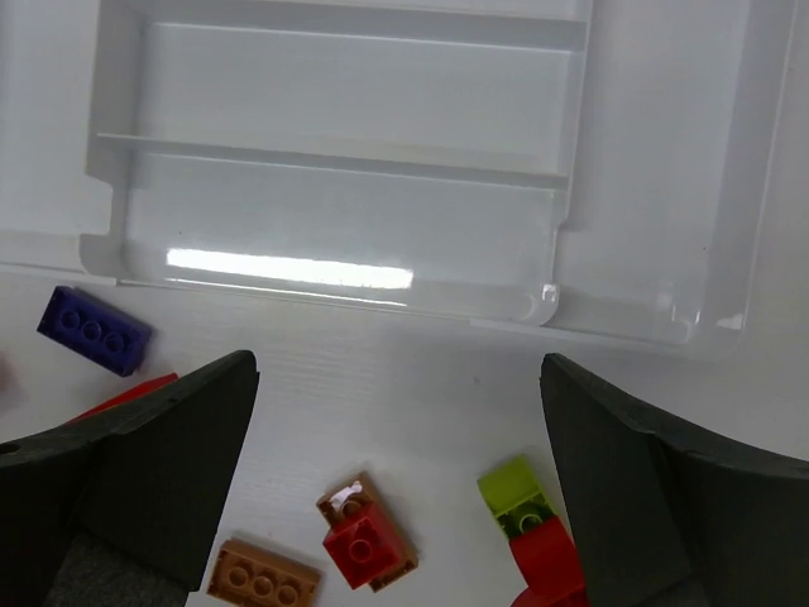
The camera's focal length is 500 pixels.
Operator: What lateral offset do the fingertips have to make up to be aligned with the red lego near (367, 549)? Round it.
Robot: It's 2 centimeters left.
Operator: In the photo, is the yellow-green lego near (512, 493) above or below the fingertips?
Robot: In the photo, the yellow-green lego near (512, 493) is below the fingertips.
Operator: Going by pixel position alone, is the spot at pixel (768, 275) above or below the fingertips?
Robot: In the photo, the spot at pixel (768, 275) is above the fingertips.
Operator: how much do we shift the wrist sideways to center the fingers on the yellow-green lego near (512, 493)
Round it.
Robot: For the yellow-green lego near (512, 493): 6 centimeters right.
